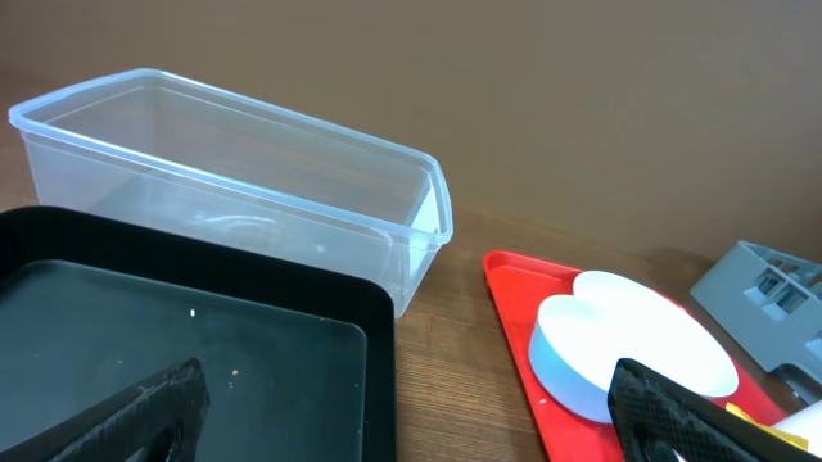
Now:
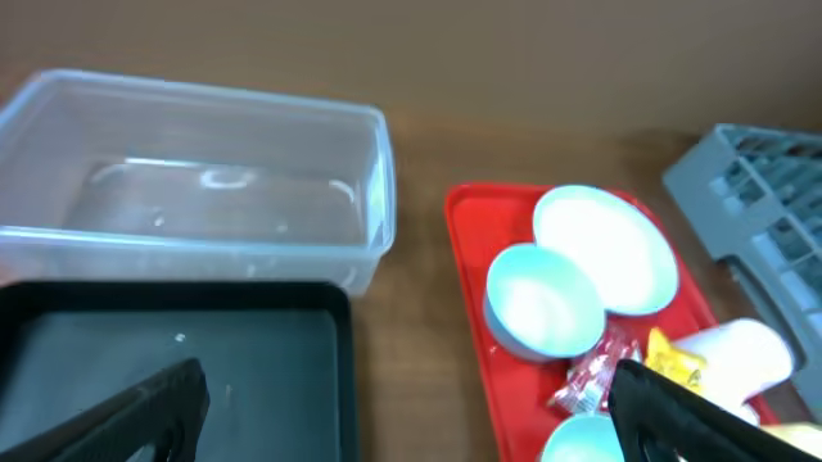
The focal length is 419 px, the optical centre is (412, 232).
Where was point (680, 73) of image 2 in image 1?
[695, 194]
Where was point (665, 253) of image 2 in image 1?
[716, 346]
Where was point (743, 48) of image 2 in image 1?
[748, 177]
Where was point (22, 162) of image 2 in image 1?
[98, 123]
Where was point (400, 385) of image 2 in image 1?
[436, 417]
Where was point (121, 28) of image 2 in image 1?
[211, 78]
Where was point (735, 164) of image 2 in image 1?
[767, 273]
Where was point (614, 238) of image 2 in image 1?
[656, 328]
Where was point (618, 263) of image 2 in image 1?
[666, 350]
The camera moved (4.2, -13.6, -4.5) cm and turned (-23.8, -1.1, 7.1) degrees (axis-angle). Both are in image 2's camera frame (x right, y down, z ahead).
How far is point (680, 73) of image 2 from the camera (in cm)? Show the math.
In image 1: (695, 194)
Lens distortion: small
With the camera's turn undone = (695, 194) rotated by (23.8, 1.1, -7.1) degrees = (734, -47)
Shift in y = -47 - 73 = -120 px
Pixels from centre = -47 - 232 = -279 px
Depth = (focal length · move down - pixels from centre · move ahead) / shift = (419 · (-13.6) - (-279) · (-4.5)) / (-120) = (-5698.4 - 1255.5) / (-120) = -6953.9 / (-120) = 57.9 cm
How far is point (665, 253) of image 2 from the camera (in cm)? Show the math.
In image 1: (716, 346)
Lens distortion: small
With the camera's turn undone = (716, 346) rotated by (23.8, 1.1, -7.1) degrees = (727, 130)
Shift in y = 130 - 253 = -123 px
Pixels from centre = 130 - 232 = -102 px
Depth = (focal length · move down - pixels from centre · move ahead) / shift = (419 · (-13.6) - (-102) · (-4.5)) / (-123) = (-5698.4 - 459) / (-123) = -6157.4 / (-123) = 50.1 cm
